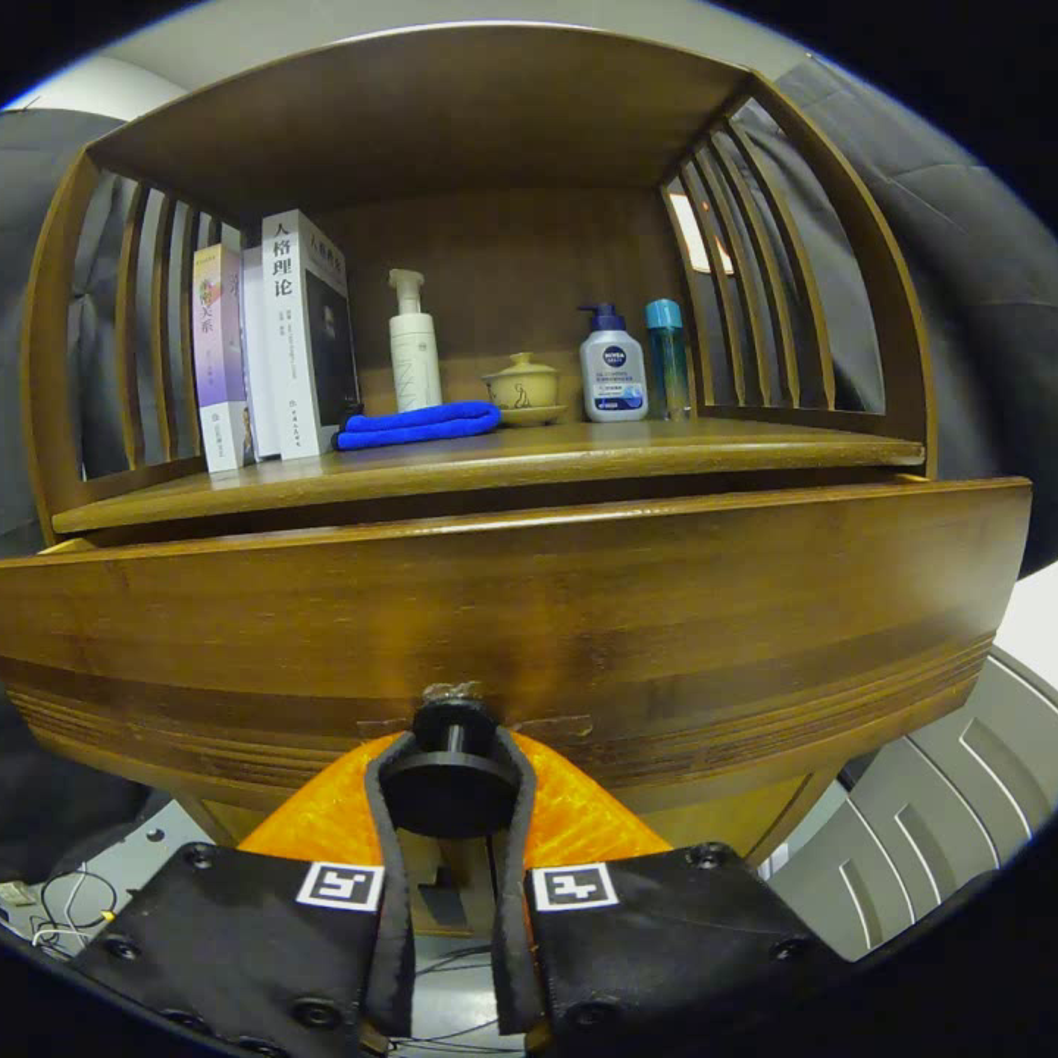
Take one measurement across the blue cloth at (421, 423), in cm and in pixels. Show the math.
True size: about 13.5 cm
Opposite edges: (337, 434), (500, 414)
Size in the image = sqrt((500 - 337)^2 + (434 - 414)^2) = 164 px
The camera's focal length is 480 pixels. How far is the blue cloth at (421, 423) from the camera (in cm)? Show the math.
Depth = focal length * true size / size in the image = 480 * 13.5 / 164 = 39.5 cm
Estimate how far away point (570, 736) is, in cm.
14.9
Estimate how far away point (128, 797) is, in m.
0.71
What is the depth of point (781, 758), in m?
0.15
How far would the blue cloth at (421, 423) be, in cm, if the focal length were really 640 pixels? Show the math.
Depth = focal length * true size / size in the image = 640 * 13.5 / 164 = 52.7 cm
